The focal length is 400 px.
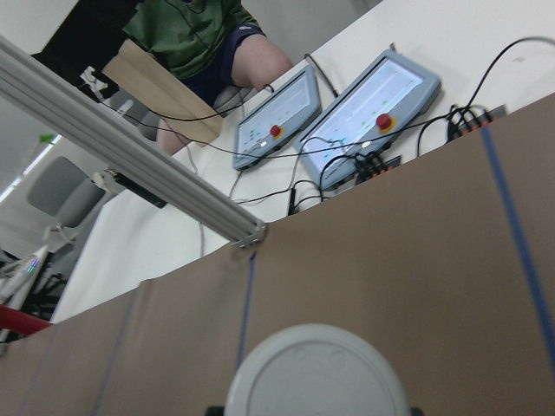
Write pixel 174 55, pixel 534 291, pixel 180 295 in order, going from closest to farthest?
pixel 534 291 → pixel 180 295 → pixel 174 55

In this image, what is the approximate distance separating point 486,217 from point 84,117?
1.652 ft

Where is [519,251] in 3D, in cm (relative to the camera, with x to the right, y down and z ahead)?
(24.6, 4.6, 40.8)

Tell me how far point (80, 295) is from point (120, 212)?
14.20 inches

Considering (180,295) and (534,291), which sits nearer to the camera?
(534,291)

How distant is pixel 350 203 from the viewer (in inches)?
23.95

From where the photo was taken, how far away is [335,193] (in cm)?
79.6

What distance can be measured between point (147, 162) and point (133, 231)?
0.951 meters

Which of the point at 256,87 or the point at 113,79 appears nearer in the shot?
the point at 113,79

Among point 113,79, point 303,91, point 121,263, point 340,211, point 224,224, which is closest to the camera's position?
point 340,211

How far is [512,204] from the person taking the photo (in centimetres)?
43.8

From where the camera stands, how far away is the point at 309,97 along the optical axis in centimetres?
101.7

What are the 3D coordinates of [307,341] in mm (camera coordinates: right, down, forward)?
(14, 64, 190)

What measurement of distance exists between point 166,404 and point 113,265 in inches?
33.50

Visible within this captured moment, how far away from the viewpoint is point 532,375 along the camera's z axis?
1.142 feet

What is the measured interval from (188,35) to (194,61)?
92 millimetres

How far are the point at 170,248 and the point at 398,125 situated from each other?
75.5cm

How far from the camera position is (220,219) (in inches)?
26.15

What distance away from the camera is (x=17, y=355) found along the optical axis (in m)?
1.265

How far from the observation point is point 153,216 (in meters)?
1.399

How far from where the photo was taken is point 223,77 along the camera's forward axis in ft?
5.101

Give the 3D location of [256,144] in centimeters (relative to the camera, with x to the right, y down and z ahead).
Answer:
(-6.0, -16.9, 108.5)

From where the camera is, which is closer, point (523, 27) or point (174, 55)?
point (523, 27)
